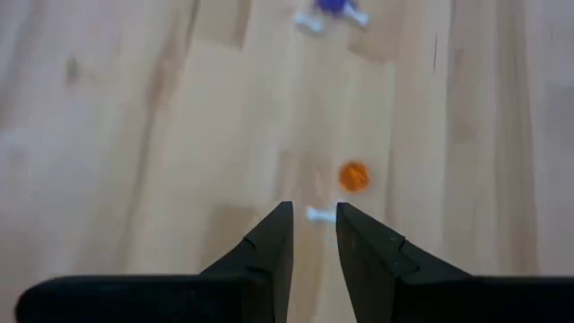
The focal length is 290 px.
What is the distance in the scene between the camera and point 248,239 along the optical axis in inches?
2.94

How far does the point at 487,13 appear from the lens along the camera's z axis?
0.264 m

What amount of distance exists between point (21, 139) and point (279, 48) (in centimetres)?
20.9

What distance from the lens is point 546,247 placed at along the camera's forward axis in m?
0.226

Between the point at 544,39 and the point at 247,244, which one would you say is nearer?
the point at 247,244

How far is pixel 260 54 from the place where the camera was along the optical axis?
0.241 m

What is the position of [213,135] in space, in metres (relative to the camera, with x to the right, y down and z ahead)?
(-0.059, -0.022, 0.225)

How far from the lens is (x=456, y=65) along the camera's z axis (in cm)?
25.1

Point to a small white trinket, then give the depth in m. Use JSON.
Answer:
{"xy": [318, 213], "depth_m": 0.219}

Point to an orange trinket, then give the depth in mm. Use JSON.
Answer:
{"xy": [354, 176], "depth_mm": 221}

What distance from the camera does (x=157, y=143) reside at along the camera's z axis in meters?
0.220

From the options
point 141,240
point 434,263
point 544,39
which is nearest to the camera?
point 434,263

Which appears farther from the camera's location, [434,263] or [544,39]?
[544,39]

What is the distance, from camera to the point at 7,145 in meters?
0.212

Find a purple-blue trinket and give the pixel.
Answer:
(332, 8)

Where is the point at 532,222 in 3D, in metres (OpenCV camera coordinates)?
(0.193, 0.046, 0.229)

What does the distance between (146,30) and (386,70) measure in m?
0.202

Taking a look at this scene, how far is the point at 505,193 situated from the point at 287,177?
0.578 feet

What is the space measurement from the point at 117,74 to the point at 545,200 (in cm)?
35.8

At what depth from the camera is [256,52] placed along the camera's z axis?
0.241 meters
